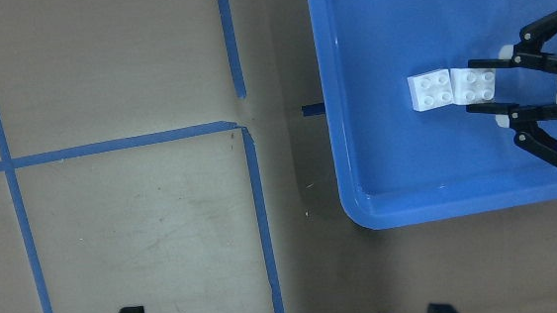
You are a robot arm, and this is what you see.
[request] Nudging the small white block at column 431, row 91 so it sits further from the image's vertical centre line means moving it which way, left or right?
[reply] right
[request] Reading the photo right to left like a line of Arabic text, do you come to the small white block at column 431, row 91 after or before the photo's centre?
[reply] before
